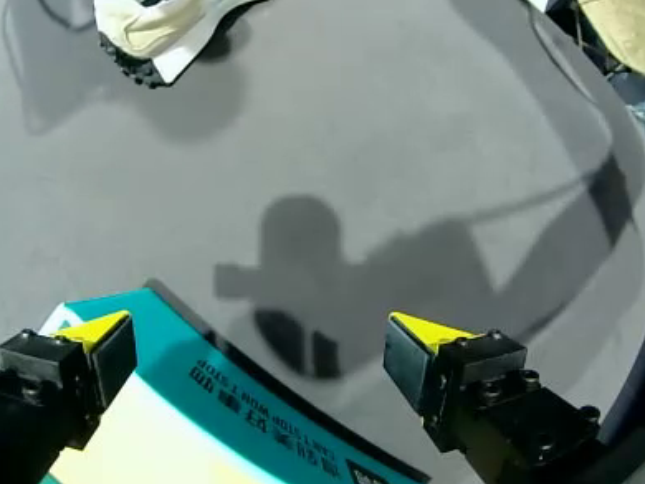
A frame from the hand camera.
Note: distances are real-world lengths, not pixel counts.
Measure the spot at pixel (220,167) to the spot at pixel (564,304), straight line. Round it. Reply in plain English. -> roughly 42cm
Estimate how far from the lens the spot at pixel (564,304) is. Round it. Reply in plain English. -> 35cm, roughly.
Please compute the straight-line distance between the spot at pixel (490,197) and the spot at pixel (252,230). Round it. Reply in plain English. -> That's roughly 24cm.
